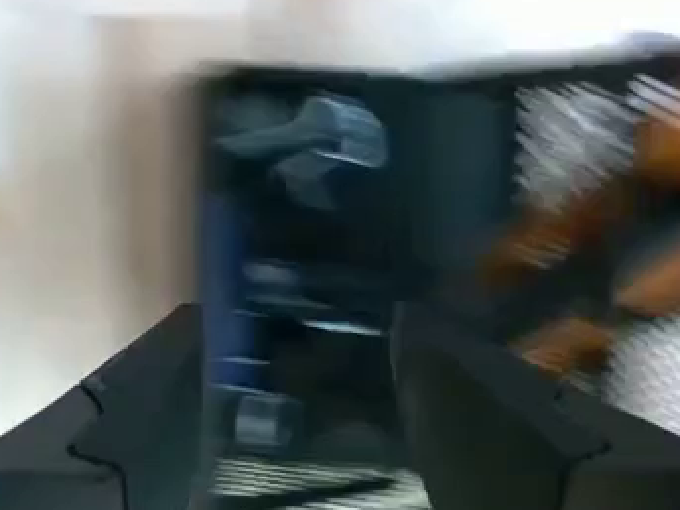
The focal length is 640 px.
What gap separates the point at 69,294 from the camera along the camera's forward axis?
16.3 cm

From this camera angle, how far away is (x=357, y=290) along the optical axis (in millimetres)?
174

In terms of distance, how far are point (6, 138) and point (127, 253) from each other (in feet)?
0.139

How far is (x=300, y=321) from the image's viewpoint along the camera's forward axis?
173 mm

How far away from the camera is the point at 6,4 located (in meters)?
0.143

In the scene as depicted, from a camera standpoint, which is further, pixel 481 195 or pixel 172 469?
pixel 481 195

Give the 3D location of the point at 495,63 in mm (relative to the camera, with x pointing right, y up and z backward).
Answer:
(47, 59, -202)

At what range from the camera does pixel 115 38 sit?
0.155m

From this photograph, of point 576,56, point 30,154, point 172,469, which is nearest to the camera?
point 172,469

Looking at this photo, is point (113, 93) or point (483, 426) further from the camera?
point (113, 93)

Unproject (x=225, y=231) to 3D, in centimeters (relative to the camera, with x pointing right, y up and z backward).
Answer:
(-3.1, 0.6, -16.7)

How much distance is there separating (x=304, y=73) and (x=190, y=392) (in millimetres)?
107

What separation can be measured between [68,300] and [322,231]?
7.0 cm

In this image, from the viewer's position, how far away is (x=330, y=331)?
0.175 meters

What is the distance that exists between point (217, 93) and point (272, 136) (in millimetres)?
18

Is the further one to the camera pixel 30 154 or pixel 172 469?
pixel 30 154

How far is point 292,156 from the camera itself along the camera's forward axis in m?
0.165

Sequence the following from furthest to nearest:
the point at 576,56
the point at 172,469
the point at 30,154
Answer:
the point at 576,56
the point at 30,154
the point at 172,469

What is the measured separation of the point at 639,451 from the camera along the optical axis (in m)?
0.066

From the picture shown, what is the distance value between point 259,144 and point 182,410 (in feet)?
0.318

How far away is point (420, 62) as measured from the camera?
192mm

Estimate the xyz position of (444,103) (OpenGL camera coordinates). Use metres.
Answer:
(0.027, 0.041, -0.174)

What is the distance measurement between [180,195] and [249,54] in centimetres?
4.3
